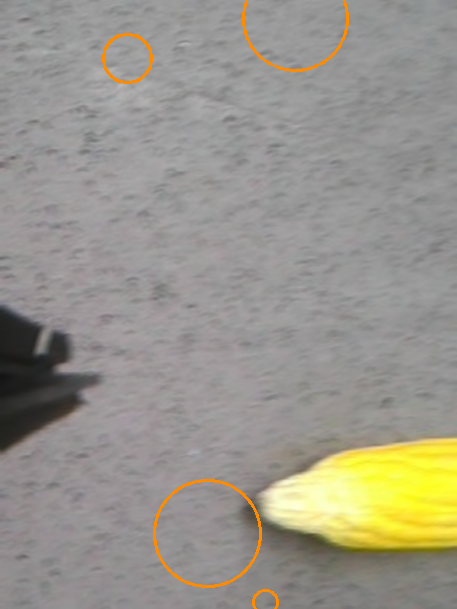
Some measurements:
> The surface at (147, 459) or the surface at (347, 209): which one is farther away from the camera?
The surface at (347, 209)
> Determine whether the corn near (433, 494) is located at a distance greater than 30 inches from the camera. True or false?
False
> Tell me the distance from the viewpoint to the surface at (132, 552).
About 11.4 inches
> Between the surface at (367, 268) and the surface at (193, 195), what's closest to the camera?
The surface at (193, 195)
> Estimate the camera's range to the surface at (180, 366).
About 12.1 inches
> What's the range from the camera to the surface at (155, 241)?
About 12.1 inches
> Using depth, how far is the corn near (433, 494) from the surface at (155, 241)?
About 6.3 inches
